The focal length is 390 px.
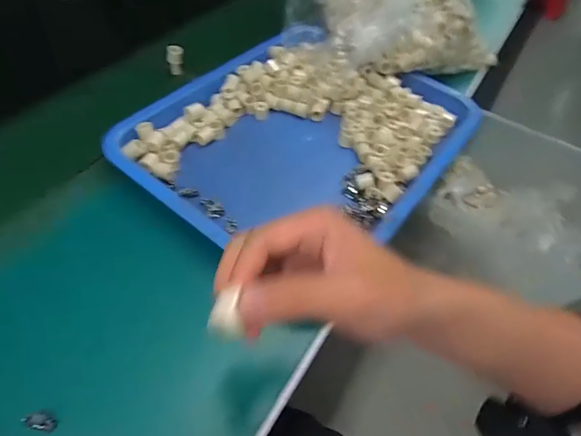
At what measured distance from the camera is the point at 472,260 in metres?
1.061

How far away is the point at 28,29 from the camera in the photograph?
1036mm

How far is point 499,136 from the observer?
1.366 metres

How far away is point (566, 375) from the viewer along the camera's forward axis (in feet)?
0.898

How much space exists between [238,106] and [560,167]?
1.123 metres

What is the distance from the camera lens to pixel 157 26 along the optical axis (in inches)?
31.36

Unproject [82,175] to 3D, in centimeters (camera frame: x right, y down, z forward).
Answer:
(-26.6, -5.5, 50.3)

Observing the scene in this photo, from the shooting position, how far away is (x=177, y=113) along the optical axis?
52.6 centimetres

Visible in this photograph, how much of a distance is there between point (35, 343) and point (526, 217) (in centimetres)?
111.1

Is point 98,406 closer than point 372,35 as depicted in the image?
Yes

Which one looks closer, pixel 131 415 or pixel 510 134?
pixel 131 415

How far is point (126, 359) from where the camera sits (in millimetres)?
474

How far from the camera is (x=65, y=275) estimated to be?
0.459 metres

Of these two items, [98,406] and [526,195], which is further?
[526,195]

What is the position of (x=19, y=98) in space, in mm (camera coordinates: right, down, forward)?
(-682, -302, 993)

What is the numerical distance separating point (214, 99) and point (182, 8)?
378mm

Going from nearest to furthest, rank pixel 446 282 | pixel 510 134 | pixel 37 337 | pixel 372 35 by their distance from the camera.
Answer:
pixel 446 282 < pixel 37 337 < pixel 372 35 < pixel 510 134

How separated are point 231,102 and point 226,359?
0.359 m

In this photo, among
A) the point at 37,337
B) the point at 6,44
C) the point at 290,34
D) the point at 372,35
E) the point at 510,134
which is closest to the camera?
the point at 37,337

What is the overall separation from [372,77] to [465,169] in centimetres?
61.9

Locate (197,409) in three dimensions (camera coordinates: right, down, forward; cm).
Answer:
(-11.9, 24.3, 50.2)

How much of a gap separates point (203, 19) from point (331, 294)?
2.650 feet

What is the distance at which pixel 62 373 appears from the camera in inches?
16.39
